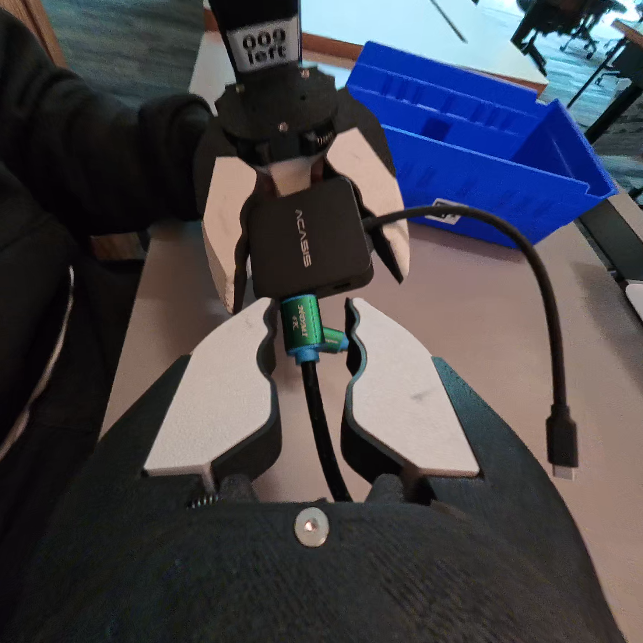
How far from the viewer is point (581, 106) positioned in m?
2.954

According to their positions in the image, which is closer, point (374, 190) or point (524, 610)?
point (524, 610)

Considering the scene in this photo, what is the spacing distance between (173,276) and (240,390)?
232 mm

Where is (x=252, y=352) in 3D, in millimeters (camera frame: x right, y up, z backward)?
(-22, -10, -93)

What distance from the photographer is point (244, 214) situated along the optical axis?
16.5cm

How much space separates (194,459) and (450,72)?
542 mm

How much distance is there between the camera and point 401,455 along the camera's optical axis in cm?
6.6

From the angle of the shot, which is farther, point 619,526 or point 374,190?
point 619,526

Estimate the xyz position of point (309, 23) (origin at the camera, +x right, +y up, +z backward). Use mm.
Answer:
(-27, 595, -588)

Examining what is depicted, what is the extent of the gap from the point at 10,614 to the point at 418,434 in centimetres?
30.2

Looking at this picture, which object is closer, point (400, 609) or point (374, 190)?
point (400, 609)

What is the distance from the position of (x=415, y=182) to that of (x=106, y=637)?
0.377 metres

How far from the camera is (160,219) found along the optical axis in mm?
291

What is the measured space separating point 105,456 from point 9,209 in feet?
0.884

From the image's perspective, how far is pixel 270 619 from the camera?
41 millimetres

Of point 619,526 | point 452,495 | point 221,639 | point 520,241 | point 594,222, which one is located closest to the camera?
point 221,639

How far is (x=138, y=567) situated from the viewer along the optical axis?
4.4cm

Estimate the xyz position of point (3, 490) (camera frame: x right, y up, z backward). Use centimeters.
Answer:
(-23.1, -12.2, -20.7)

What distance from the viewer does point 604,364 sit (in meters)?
0.335

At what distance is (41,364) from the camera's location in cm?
24.6

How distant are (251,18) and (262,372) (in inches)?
7.08

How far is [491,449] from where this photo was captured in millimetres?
68

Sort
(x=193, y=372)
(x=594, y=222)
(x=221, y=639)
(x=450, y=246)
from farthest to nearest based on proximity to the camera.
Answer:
(x=594, y=222) > (x=450, y=246) > (x=193, y=372) > (x=221, y=639)
